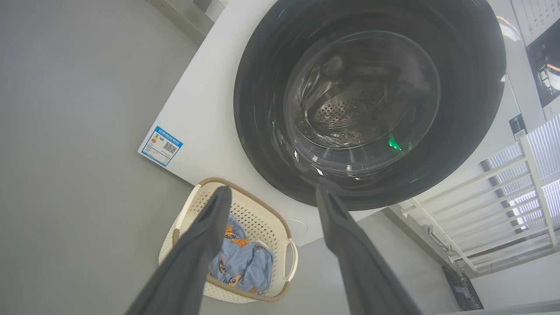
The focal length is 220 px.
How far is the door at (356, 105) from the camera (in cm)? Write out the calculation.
Real size ≈ 47.1 cm
Endpoints: (233, 105), (498, 105)
Apparent size = 498 - 233 = 265 px
Depth = focal length * real size / apparent size = 220 * 47.1 / 265 = 39.1 cm
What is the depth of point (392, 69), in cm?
40.5
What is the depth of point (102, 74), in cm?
61.1
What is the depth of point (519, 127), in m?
0.424
